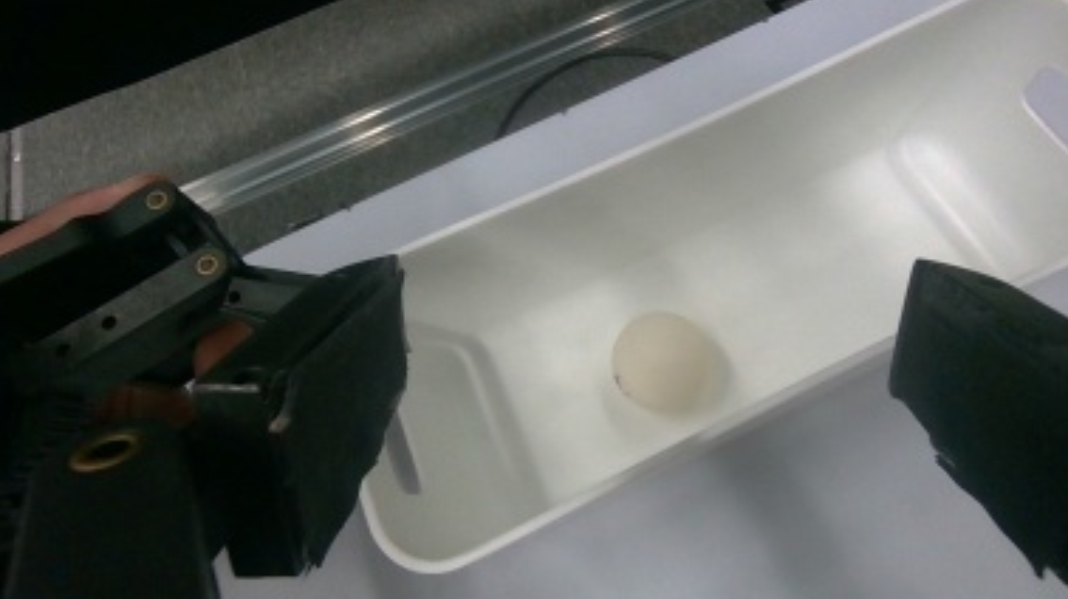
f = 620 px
**Before I do anything, I need to know how wide the white ball is.**
4.5 cm.

**How far does the camera sit from the white ball?**
27.8 cm.

